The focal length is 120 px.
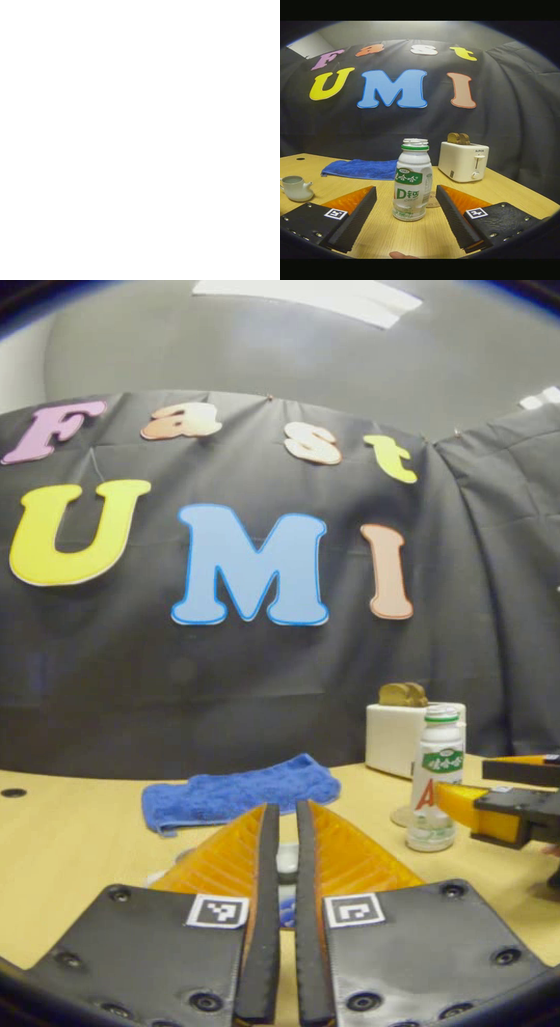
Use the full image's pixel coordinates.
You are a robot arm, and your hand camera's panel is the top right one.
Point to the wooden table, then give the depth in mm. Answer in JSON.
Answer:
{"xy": [382, 233], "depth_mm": 131}

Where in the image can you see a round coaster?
(434, 202)

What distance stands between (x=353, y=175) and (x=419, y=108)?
455mm

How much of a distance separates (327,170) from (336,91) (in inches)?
20.50

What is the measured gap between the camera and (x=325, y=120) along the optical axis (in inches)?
20.04

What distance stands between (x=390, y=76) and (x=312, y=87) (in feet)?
1.906

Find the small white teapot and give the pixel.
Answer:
(294, 188)

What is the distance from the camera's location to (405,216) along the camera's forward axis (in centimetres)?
16.8

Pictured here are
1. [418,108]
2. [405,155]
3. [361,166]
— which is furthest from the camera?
[418,108]

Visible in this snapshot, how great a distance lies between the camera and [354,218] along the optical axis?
5.9 cm

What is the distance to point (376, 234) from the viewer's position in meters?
0.126

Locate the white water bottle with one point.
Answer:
(412, 182)

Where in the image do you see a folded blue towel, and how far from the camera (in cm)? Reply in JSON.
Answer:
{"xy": [361, 169], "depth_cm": 38.6}

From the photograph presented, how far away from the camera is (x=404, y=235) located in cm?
13.5

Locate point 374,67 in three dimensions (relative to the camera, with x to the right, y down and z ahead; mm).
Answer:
(-237, -499, 516)

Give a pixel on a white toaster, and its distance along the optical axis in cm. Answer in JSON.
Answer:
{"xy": [463, 162], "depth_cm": 38.3}

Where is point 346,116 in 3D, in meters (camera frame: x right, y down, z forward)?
(-0.382, -0.150, 0.525)

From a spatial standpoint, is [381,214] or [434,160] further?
[434,160]

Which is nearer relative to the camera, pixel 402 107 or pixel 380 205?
pixel 380 205

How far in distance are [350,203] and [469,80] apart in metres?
0.820

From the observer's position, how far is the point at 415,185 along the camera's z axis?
0.524 ft

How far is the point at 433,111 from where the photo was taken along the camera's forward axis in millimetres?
585

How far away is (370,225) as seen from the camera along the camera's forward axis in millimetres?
147
